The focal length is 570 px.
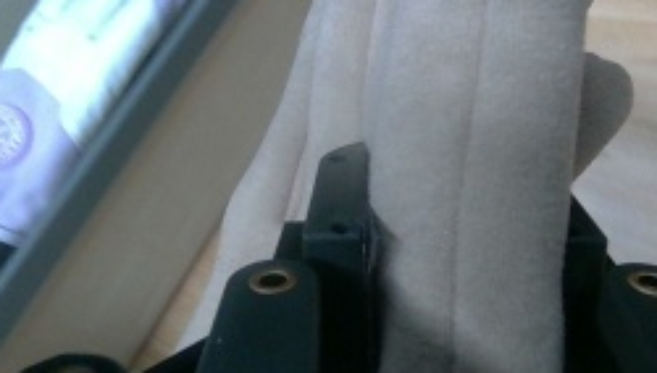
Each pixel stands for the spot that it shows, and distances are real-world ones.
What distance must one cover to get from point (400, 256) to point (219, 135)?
0.200m

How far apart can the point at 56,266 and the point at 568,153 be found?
20.0cm

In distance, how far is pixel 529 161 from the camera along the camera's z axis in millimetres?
70

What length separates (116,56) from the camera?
0.823 ft

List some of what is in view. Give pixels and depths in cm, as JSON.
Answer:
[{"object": "white glove", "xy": [40, 116], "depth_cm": 25.9}]

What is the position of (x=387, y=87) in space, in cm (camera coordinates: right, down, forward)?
(0.8, -1.4, 7.9)

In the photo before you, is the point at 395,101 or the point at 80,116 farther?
the point at 80,116

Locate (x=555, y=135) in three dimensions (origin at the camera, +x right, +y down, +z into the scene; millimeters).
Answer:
(29, -6, 70)

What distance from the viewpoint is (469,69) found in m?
0.072

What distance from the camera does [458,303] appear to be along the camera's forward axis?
74mm

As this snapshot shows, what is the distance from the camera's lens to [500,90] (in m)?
0.071

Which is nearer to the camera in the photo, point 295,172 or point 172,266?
point 295,172

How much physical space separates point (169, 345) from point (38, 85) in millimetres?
131

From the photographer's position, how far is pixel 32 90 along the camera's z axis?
0.262m

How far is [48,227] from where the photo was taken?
20.9 cm

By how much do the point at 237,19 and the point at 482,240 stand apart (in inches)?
7.88

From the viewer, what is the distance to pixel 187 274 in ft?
0.934

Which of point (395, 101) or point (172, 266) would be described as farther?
point (172, 266)
